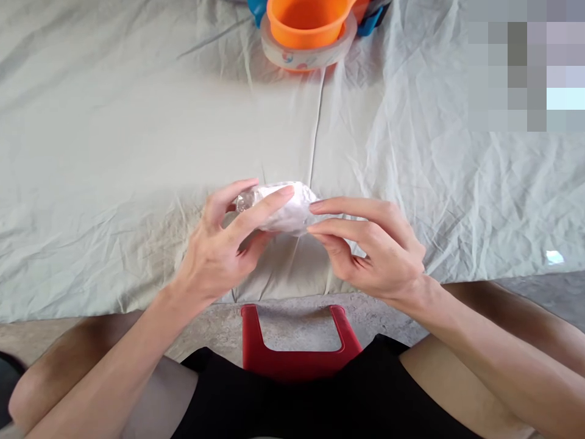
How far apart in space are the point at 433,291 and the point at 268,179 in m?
0.224

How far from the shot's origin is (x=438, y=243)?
26.0cm

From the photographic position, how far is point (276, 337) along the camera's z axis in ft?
2.357

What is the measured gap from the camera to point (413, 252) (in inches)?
5.59

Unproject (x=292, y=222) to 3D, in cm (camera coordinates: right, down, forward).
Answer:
(-0.1, 0.3, 17.6)

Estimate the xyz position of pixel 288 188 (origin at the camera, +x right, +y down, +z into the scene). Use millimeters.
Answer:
(-3, -31, 145)

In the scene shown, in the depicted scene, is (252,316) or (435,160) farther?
(252,316)

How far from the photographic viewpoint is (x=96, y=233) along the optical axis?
0.663 feet

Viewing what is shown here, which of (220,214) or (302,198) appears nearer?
(220,214)

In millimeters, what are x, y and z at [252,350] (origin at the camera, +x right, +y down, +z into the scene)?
(-106, 450, 486)

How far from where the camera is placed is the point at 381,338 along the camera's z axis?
46.4 centimetres

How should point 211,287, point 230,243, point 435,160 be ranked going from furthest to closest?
1. point 435,160
2. point 211,287
3. point 230,243

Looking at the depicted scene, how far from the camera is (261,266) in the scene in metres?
0.227

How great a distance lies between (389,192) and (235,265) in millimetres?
210

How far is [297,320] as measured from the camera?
0.727 meters

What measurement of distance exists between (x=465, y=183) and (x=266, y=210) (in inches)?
10.39

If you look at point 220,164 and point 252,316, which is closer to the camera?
point 220,164

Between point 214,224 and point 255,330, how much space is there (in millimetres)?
582

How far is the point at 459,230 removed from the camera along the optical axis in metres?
0.263

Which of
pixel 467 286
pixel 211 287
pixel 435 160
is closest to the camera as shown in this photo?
pixel 211 287

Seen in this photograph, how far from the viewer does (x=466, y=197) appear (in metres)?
0.266

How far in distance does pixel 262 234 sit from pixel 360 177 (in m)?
0.152

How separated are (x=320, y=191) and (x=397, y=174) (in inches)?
3.80
